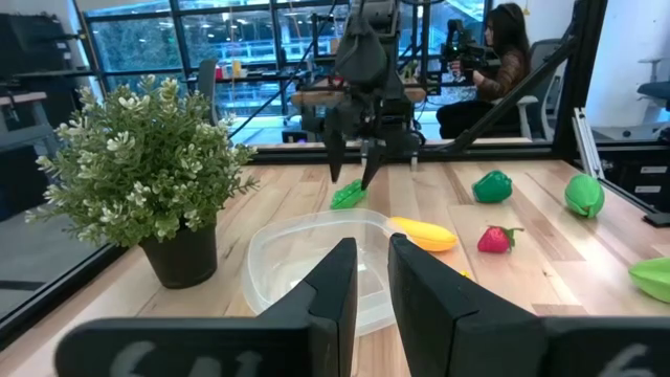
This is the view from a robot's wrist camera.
Prompt: What is the current distance between the fingertips and the strawberry, in cm? Answer in a sentence.
Response: Right now, the strawberry is 35.5 centimeters from the gripper tips.

